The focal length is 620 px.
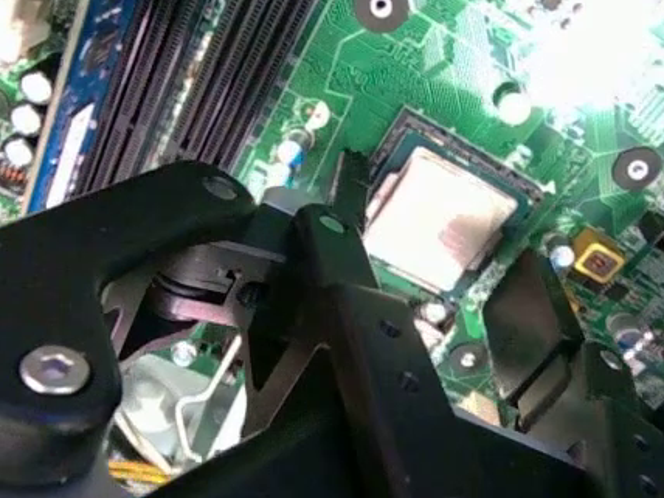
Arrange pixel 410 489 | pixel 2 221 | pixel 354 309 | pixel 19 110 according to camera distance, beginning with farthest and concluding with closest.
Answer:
1. pixel 2 221
2. pixel 19 110
3. pixel 354 309
4. pixel 410 489

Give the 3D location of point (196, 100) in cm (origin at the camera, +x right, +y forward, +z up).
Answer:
(-3.1, 14.6, 3.4)

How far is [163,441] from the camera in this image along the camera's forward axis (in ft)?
0.698

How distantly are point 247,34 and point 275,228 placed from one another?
2.00 inches

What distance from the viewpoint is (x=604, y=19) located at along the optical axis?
13.1 cm

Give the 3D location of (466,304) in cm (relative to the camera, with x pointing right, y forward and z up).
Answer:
(3.9, 17.4, -1.6)

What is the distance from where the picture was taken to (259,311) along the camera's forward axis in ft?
0.365

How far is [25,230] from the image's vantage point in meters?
0.083

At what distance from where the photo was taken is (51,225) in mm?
86

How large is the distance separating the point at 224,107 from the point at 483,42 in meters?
0.061

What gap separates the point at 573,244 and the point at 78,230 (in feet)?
0.402

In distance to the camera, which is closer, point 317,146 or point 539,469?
point 539,469

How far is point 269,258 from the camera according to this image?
0.349 feet

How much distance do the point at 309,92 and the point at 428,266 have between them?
2.14 inches

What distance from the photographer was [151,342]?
101 millimetres

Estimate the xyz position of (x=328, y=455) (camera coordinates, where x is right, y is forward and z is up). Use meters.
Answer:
(0.000, 0.073, -0.025)

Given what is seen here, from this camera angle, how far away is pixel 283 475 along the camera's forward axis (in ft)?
0.224

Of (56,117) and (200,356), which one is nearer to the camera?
(56,117)

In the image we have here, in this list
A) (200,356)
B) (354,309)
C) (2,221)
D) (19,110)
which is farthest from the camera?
(200,356)

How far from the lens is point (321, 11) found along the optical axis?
0.448 ft

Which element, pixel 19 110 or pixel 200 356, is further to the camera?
pixel 200 356

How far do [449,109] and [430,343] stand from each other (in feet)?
0.231

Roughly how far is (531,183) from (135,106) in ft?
0.316
